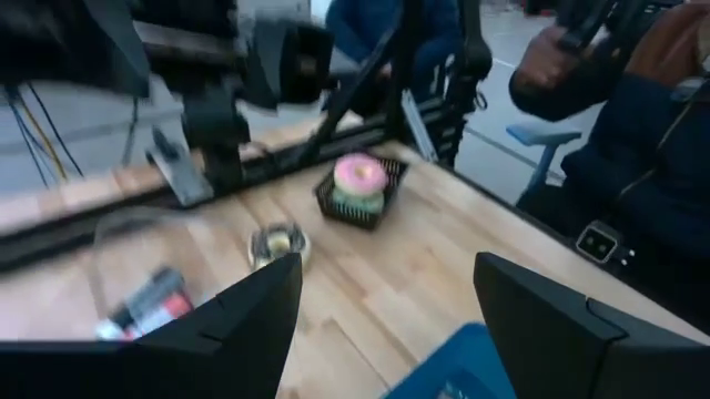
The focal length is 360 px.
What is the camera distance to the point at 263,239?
1.593ft

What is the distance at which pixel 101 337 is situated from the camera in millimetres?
385

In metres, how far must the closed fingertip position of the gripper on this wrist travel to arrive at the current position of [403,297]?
0.369

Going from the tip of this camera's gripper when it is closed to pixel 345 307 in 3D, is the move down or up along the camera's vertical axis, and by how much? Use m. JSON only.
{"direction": "down", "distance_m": 0.110}

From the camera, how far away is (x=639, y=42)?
80.3cm

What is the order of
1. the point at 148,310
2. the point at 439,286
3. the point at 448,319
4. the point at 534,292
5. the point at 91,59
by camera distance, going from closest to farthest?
1. the point at 534,292
2. the point at 91,59
3. the point at 148,310
4. the point at 448,319
5. the point at 439,286

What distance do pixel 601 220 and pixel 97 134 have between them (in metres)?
2.629

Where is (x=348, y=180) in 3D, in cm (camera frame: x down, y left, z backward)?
(-3.4, 1.4, -54.6)

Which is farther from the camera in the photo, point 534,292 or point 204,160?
point 204,160

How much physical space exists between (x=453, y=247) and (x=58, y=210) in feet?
1.936

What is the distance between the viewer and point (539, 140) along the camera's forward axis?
1.015 meters

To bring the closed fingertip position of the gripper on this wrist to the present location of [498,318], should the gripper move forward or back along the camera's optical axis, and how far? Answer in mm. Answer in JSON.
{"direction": "back", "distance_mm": 18}

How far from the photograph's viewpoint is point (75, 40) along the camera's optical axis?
0.183 meters

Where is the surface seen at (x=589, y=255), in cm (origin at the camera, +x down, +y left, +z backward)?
(7.7, -33.9, -52.2)

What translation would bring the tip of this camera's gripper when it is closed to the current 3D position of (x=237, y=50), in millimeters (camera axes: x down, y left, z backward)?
(-121, 91, -130)

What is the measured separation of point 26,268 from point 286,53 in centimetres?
47.3

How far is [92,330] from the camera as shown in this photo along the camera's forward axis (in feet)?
1.303

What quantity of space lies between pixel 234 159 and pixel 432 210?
334 millimetres

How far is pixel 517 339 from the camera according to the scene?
8.4cm

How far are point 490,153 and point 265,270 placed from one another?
258.9 cm

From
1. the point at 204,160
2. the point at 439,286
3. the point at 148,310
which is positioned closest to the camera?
the point at 148,310

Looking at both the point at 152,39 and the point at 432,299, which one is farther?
the point at 432,299

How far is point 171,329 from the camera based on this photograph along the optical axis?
0.060 metres

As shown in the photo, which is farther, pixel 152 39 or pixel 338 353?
pixel 338 353

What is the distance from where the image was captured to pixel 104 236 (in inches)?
19.79

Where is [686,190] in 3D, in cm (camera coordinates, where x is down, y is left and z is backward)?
(-2.6, -67.1, -72.7)

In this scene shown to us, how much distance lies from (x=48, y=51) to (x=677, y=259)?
3.389 feet
